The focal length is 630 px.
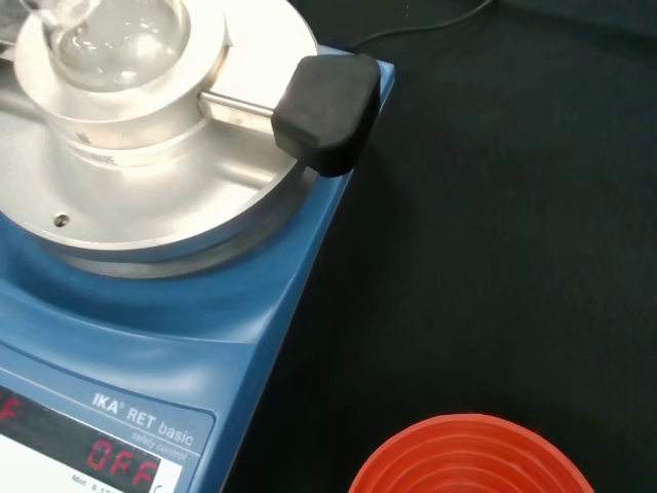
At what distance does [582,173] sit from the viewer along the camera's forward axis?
12.93 inches

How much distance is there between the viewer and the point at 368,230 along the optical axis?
1.061 ft

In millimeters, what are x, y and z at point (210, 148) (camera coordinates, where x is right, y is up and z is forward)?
(-45, 38, 238)

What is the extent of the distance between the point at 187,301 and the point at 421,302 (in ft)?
0.377

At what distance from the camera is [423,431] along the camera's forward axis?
9.17 inches

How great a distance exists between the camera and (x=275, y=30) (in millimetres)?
260

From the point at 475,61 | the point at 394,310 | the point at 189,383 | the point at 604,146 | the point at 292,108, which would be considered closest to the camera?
the point at 292,108

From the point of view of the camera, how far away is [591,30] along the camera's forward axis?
37.1cm

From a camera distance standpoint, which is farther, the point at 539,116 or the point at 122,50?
the point at 539,116

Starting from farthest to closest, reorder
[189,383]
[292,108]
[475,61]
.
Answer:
[475,61]
[189,383]
[292,108]

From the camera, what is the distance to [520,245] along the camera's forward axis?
0.313m

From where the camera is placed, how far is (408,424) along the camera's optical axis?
0.278 m

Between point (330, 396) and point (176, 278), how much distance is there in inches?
3.55

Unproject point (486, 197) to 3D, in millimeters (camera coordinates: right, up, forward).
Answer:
(81, 26, 326)

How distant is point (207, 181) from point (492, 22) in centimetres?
23.3

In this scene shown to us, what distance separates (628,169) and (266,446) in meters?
0.228

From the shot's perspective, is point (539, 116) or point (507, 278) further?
point (539, 116)

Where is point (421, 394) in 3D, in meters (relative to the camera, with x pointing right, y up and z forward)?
(0.041, -0.067, 0.284)

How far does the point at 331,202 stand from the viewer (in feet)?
0.889

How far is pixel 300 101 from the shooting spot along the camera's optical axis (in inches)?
8.38

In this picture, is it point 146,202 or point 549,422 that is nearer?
point 146,202

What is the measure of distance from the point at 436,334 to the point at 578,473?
0.092m

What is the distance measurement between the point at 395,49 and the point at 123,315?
22.9 centimetres
